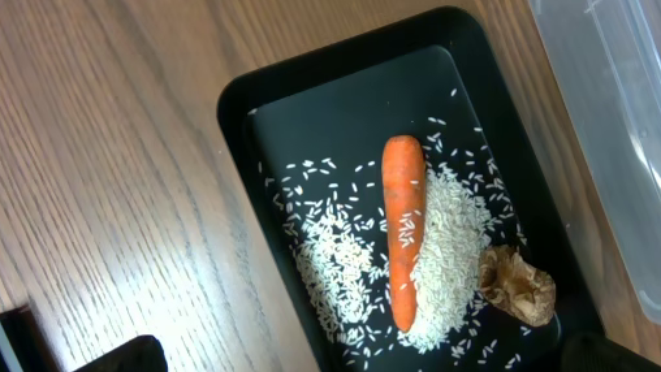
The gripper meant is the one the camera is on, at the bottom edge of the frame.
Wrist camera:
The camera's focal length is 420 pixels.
State the distance between the gripper fingertips and the carrot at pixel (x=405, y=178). Give it in inches.
Answer:
8.0 in
After a 14 in push forward along its pointing axis, is the end effector still shy of the black tray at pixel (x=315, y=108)? (yes/no)
Answer:
no
what sideways move puts the gripper in line with the black tray (inches)?
Answer:
left 1.5 in
